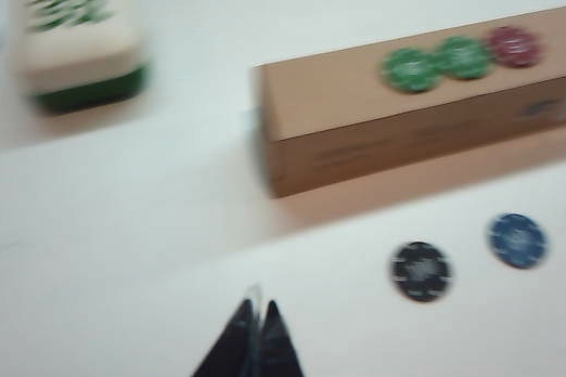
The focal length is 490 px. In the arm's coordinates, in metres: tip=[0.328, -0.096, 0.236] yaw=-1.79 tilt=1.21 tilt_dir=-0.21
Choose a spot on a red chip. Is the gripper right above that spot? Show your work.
Red chip: at (515, 44)
Spot straight below the gripper: below the image
Error right in the image ≈ 0.151 m
Error up in the image ≈ 0.236 m
Image right, in the arm's axes = (cos(yaw), sin(yaw)) = (cos(-1.79), sin(-1.79)) = (-0.217, -0.976)
Image up, in the arm's axes = (-sin(yaw), cos(yaw)) = (0.976, -0.217)
Move = error right · image right + error up · image up = 0.151 · (-0.217, -0.976) + 0.236 · (0.976, -0.217) = (0.198, -0.199) m
New position = tip + move = (0.328, -0.096) + (0.198, -0.199) = (0.526, -0.295) m
Distance to move = √(0.198² + (-0.199)²) = 0.281 m
Lined up (within 0.02 m)? 0.281 ≥ 0.02, so no
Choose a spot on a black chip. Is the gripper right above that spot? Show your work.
Black chip: at (421, 270)
Spot straight below the gripper: below the image
Error right in the image ≈ 0.082 m
Error up in the image ≈ 0.103 m
Image right, in the arm's axes = (cos(yaw), sin(yaw)) = (cos(-1.79), sin(-1.79)) = (-0.217, -0.976)
Image up, in the arm's axes = (-sin(yaw), cos(yaw)) = (0.976, -0.217)
Move = error right · image right + error up · image up = 0.082 · (-0.217, -0.976) + 0.103 · (0.976, -0.217) = (0.083, -0.102) m
New position = tip + move = (0.328, -0.096) + (0.083, -0.102) = (0.411, -0.198) m
Distance to move = √(0.083² + (-0.102)²) = 0.132 m
Lined up (within 0.02 m)? 0.132 ≥ 0.02, so no
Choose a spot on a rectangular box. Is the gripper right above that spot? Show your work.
Rectangular box: at (437, 117)
Spot straight below the gripper: below the image
Error right in the image ≈ 0.093 m
Error up in the image ≈ 0.184 m
Image right, in the arm's axes = (cos(yaw), sin(yaw)) = (cos(-1.79), sin(-1.79)) = (-0.217, -0.976)
Image up, in the arm's axes = (-sin(yaw), cos(yaw)) = (0.976, -0.217)
Move = error right · image right + error up · image up = 0.093 · (-0.217, -0.976) + 0.184 · (0.976, -0.217) = (0.159, -0.131) m
New position = tip + move = (0.328, -0.096) + (0.159, -0.131) = (0.487, -0.227) m
Distance to move = √(0.159² + (-0.131)²) = 0.206 m
Lined up (within 0.02 m)? 0.206 ≥ 0.02, so no
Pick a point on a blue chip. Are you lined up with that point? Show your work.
Blue chip: at (518, 239)
Spot straight below the gripper: below the image
Error right in the image ≈ 0.149 m
Error up in the image ≈ 0.126 m
Image right, in the arm's axes = (cos(yaw), sin(yaw)) = (cos(-1.79), sin(-1.79)) = (-0.217, -0.976)
Image up, in the arm's axes = (-sin(yaw), cos(yaw)) = (0.976, -0.217)
Move = error right · image right + error up · image up = 0.149 · (-0.217, -0.976) + 0.126 · (0.976, -0.217) = (0.091, -0.173) m
New position = tip + move = (0.328, -0.096) + (0.091, -0.173) = (0.419, -0.269) m
Distance to move = √(0.091² + (-0.173)²) = 0.195 m
Lined up (within 0.02 m)? 0.195 ≥ 0.02, so no
